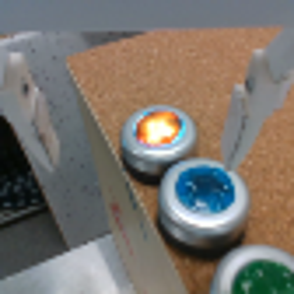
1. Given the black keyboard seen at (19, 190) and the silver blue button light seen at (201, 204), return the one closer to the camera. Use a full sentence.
Of the black keyboard seen at (19, 190) and the silver blue button light seen at (201, 204), nearest the camera position is the silver blue button light.
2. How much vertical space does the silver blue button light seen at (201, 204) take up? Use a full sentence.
In this pose, the height of the silver blue button light seen at (201, 204) is 45 millimetres.
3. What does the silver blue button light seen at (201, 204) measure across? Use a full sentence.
The breadth of the silver blue button light seen at (201, 204) is about 63 millimetres.
